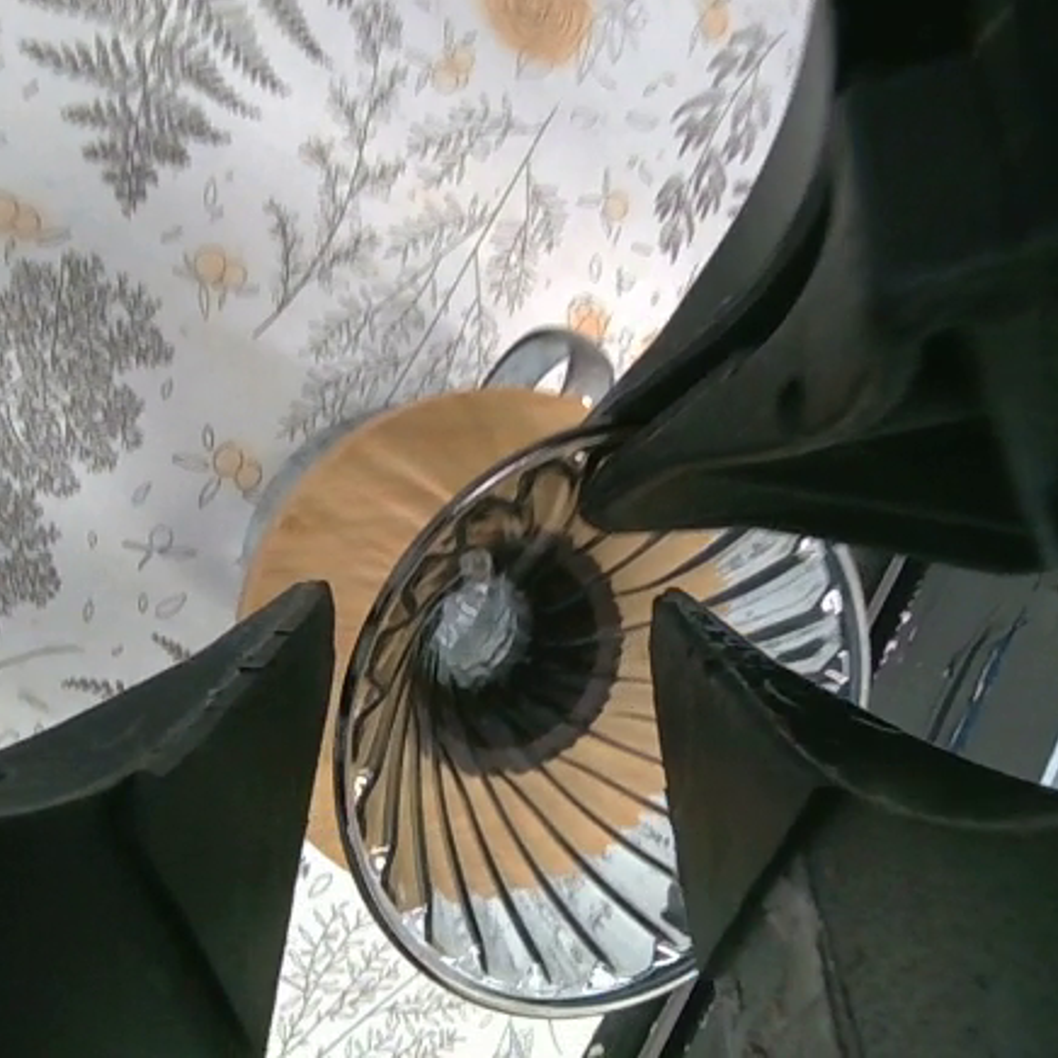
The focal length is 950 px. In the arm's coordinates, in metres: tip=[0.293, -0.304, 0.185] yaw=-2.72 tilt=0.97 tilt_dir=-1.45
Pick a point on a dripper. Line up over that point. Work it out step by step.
Dripper: at (508, 867)
Where the gripper would land: (432, 595)
Error right in the picture ≈ 0.026 m
Error up in the picture ≈ -0.059 m
Picture right, in the arm's axes = (cos(yaw), sin(yaw)) = (cos(-2.72), sin(-2.72)) = (-0.912, -0.409)
Picture up, in the arm's axes = (-sin(yaw), cos(yaw)) = (0.409, -0.912)
Move = error right * picture right + error up * picture up = 0.026 * (-0.912, -0.409) + (-0.059) * (0.409, -0.912) = (-0.048, 0.043) m
Target = tip + move = (0.293, -0.304) + (-0.048, 0.043) = (0.245, -0.261) m
Distance to move = sqrt((-0.048)^2 + 0.043^2) = 0.064 m
Lined up already (within 0.02 m)? 0.064 >= 0.02, so no
